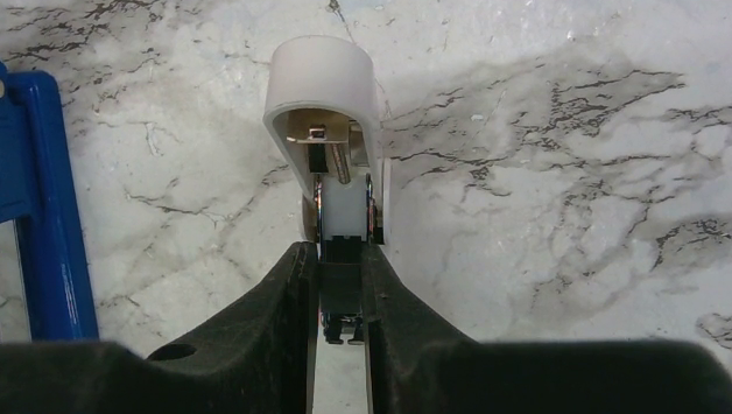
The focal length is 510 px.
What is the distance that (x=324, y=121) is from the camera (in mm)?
108

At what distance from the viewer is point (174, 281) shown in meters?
0.182

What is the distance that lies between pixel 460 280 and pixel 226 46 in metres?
0.110

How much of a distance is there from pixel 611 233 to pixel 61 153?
0.616ft

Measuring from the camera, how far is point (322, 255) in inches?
5.85

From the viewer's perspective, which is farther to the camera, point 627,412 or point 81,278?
point 81,278

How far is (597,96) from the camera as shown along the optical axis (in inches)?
6.20

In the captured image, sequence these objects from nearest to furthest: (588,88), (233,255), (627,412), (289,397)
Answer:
(627,412)
(289,397)
(588,88)
(233,255)

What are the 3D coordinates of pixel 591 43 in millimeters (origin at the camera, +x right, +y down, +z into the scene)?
(69, -50, 154)

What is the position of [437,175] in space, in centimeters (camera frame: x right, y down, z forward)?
(2.3, -1.0, 16.6)

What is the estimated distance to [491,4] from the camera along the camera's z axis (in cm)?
15.4

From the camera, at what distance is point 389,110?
16.3cm

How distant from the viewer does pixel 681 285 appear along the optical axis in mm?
167

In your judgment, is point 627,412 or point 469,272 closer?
point 627,412

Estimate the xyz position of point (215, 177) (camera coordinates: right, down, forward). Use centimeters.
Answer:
(-5.2, -1.0, 17.3)

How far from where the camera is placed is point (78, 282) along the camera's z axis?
7.02 inches

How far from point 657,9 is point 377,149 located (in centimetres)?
10.2

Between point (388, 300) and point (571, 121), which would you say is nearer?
point (388, 300)

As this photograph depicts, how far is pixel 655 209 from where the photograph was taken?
0.535 feet

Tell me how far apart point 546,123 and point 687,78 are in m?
0.044

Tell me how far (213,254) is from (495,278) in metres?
0.098

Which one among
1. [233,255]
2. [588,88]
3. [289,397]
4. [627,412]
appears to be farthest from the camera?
[233,255]

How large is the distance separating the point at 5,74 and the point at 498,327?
17.9 centimetres
